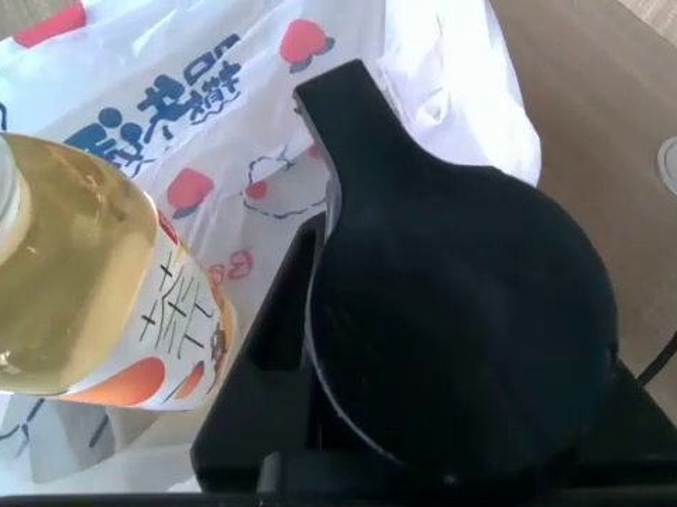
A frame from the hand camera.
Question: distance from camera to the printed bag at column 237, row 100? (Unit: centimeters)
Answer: 26.3

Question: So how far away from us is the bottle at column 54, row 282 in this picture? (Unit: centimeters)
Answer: 10.7

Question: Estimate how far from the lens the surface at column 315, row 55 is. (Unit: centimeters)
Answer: 26.2

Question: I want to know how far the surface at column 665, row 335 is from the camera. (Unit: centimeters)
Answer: 25.8

